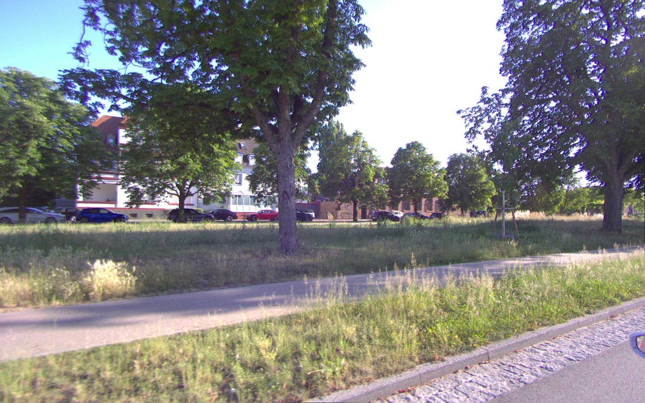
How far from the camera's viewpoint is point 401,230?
14266 millimetres

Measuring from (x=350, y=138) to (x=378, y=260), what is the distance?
32.2 m

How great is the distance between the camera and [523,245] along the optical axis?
11402 mm

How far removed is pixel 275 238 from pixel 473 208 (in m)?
44.9

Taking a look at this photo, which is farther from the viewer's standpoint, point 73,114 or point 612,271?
point 73,114

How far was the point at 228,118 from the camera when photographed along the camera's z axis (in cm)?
993

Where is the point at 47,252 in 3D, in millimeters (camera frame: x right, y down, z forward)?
(-5100, 859, 6075)

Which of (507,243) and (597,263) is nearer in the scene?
(597,263)

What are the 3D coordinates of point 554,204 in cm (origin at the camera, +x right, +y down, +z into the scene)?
(4621, 16, 6653)

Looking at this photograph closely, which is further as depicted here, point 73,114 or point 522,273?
point 73,114

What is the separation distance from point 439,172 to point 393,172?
233 inches

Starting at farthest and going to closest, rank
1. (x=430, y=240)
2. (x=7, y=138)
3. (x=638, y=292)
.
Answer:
(x=7, y=138), (x=430, y=240), (x=638, y=292)

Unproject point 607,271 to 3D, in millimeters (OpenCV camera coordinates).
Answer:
(5806, 1328, 6784)

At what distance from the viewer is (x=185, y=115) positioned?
9.01 m

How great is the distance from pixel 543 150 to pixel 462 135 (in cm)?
566

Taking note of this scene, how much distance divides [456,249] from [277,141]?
18.9ft

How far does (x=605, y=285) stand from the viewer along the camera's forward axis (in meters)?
5.80

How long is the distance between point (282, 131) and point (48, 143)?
26.7 metres

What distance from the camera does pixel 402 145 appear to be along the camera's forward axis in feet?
147

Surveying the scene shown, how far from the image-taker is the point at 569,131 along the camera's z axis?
732 inches

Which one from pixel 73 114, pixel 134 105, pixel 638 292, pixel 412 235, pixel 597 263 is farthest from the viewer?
pixel 73 114

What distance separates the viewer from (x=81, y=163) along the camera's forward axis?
3001cm

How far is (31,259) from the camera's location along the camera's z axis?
5669 mm
